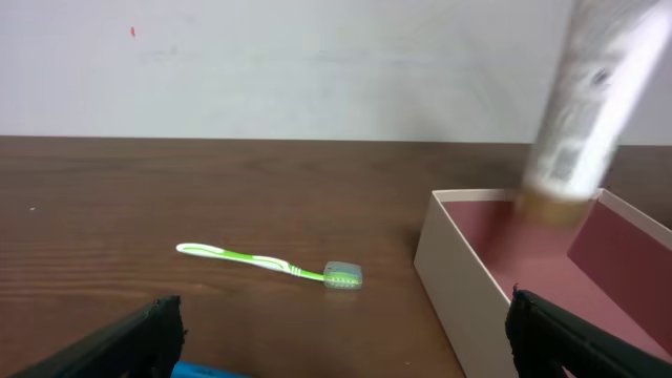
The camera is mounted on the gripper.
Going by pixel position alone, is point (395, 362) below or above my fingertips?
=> below
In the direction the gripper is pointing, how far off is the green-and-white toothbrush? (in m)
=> 0.179 m
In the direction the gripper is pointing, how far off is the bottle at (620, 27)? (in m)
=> 0.150 m
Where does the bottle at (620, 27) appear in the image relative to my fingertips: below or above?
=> above
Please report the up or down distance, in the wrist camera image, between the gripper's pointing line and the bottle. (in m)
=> 0.070 m up
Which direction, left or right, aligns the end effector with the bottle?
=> right
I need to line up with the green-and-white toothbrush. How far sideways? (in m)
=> 0.004 m right
